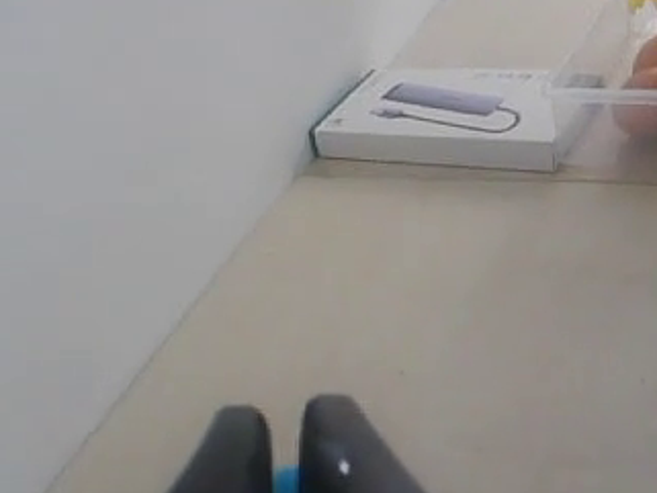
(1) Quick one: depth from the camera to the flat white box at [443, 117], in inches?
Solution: 26.9 in
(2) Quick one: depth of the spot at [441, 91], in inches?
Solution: 28.1 in
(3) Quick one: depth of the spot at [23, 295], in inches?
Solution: 18.1 in
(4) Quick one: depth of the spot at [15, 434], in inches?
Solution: 18.5 in
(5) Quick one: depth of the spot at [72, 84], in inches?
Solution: 18.6 in
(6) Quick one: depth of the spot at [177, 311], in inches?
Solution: 22.7 in
